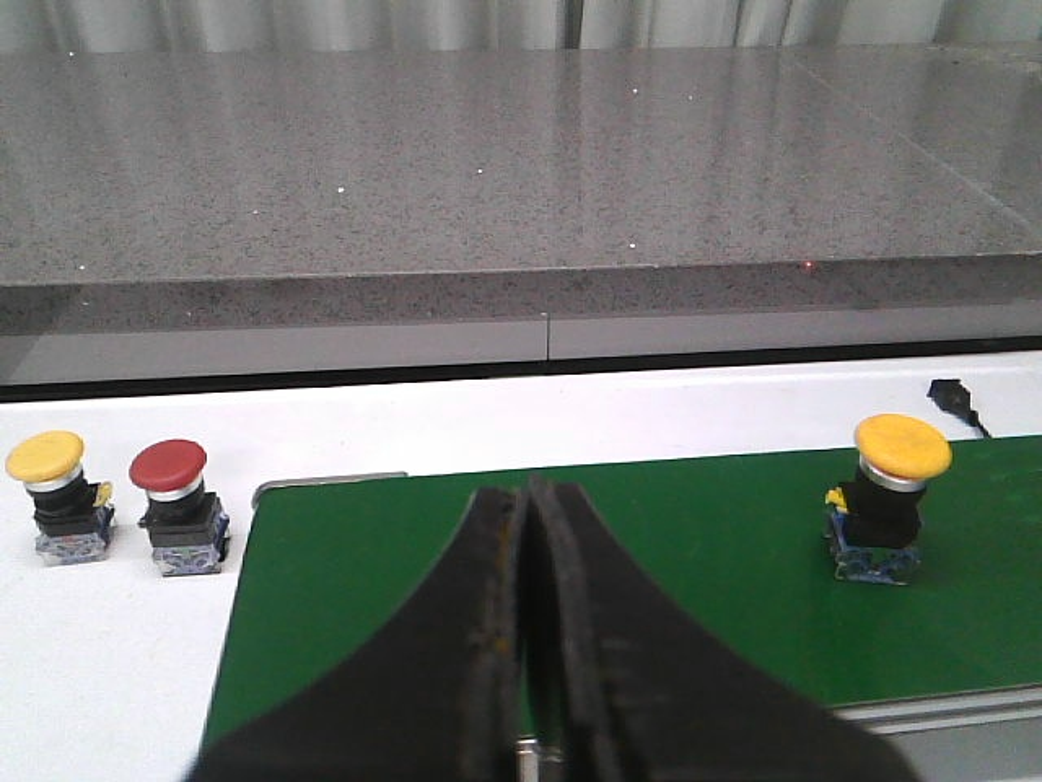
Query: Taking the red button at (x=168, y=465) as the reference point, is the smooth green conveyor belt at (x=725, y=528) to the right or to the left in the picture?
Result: right
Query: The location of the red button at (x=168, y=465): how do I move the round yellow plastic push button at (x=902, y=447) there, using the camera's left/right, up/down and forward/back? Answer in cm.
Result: left 35.9 centimetres; down 1.7 centimetres; forward 6.6 centimetres
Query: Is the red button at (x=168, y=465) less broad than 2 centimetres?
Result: no
